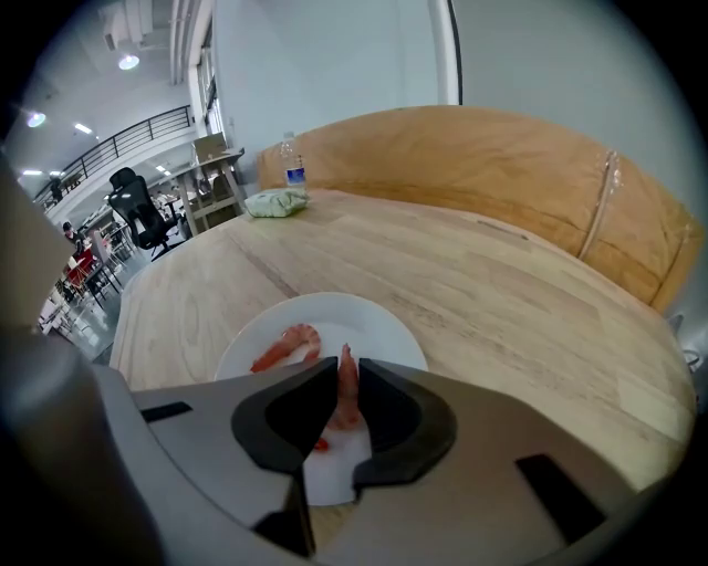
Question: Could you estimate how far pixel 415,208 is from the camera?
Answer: 0.399 m

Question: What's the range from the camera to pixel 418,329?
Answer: 0.139 m

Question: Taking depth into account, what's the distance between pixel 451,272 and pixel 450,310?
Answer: 0.065 m

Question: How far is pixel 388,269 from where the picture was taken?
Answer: 0.210 m

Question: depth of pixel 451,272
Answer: 0.195 m

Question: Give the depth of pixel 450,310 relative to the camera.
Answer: 0.151 m

